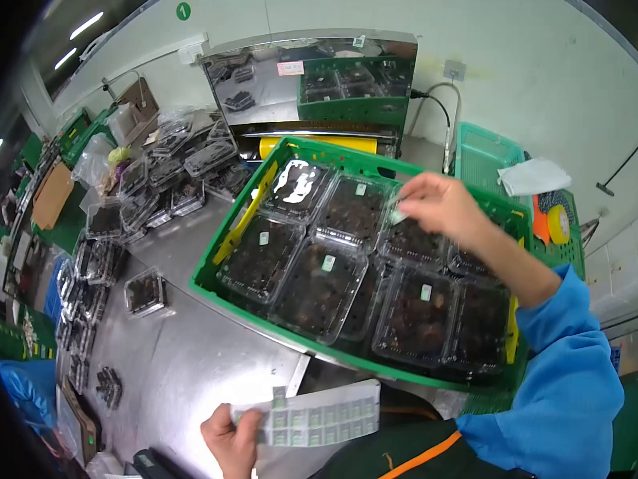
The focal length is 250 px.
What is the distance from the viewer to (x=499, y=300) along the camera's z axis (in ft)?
1.194

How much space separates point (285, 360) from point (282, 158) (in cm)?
48.5

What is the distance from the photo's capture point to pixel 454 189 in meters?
0.250

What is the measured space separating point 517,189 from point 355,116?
20.79 inches

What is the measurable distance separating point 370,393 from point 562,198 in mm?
964

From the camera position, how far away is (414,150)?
88.5 cm

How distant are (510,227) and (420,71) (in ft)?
1.816

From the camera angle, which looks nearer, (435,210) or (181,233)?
(435,210)

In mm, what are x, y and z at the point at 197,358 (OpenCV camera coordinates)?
(-334, 312, 539)

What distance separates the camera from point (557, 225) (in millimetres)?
507

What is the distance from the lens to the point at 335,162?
22.03 inches

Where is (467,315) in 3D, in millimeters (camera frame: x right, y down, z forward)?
(263, 140, 366)

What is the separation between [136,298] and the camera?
594 millimetres

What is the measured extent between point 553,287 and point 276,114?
43.21 inches

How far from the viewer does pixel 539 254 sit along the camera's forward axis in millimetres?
543

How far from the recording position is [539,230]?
1.738 feet

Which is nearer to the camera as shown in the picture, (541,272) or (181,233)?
(541,272)

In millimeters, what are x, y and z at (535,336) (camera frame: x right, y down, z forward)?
(271, 128, 201)

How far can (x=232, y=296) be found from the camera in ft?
1.530

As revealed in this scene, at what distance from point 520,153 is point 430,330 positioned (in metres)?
0.744
